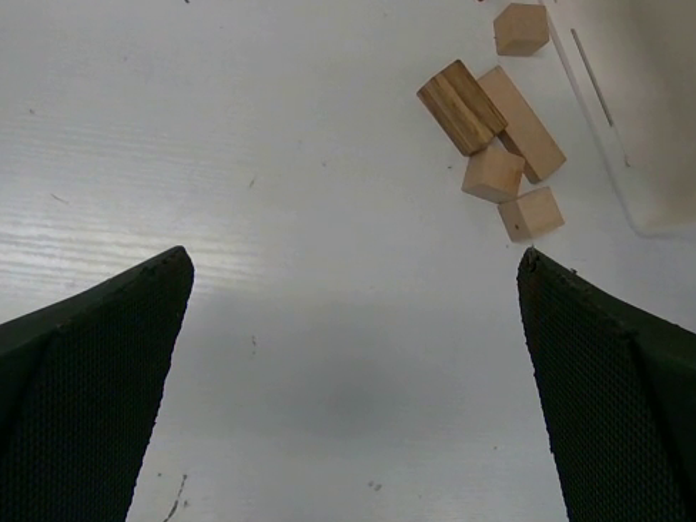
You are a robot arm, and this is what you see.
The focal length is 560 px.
If this photo were rotated 90 degrees counterclockwise, would the small tan cube seen at x=531, y=216 end up nearer the top or bottom? top
Tapping the small tan cube seen at x=531, y=216 on its left edge sends it which way, toward the centre or away from the centre of the image? away from the centre
